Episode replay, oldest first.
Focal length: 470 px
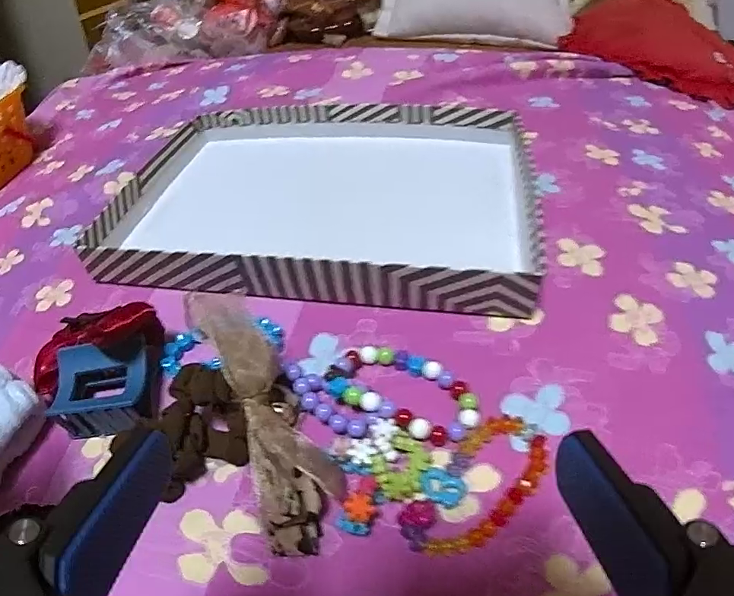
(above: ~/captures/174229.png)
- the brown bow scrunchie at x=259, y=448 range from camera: 19 centimeters
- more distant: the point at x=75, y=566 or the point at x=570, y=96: the point at x=570, y=96
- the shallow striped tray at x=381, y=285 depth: 27 centimeters
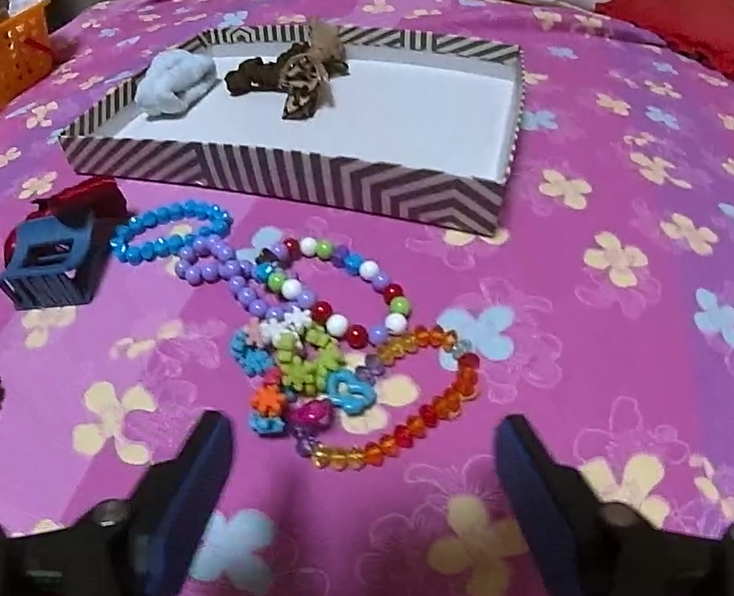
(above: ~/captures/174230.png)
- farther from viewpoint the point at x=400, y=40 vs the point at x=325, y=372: the point at x=400, y=40
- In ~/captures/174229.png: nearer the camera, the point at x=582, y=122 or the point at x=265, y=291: the point at x=265, y=291
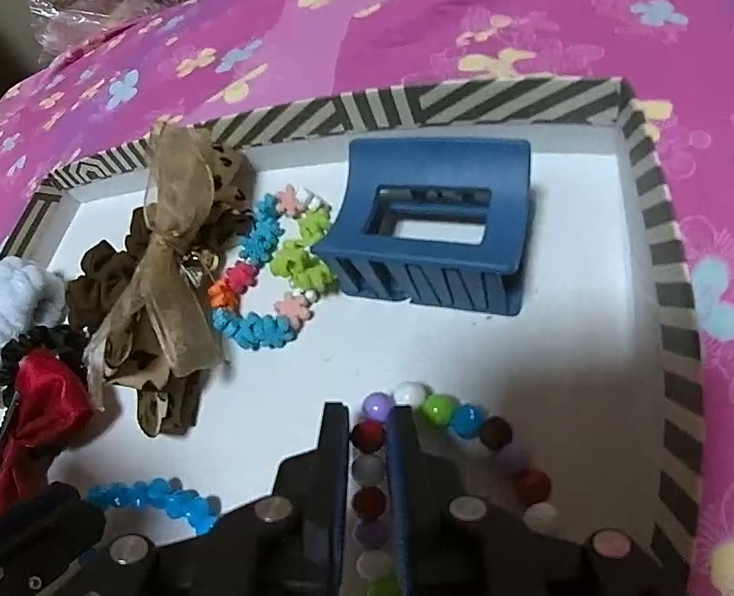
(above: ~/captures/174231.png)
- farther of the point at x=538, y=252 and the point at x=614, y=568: the point at x=538, y=252
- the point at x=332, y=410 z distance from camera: 11 centimeters
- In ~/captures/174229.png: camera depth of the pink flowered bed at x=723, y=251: 30 centimeters
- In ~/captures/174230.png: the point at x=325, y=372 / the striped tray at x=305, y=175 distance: 12 centimeters
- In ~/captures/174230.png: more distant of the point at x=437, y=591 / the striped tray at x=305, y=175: the striped tray at x=305, y=175
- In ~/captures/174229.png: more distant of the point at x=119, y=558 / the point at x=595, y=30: the point at x=595, y=30
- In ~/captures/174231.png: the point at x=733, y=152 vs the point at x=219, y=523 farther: the point at x=733, y=152
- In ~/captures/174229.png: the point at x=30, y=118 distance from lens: 62 centimeters
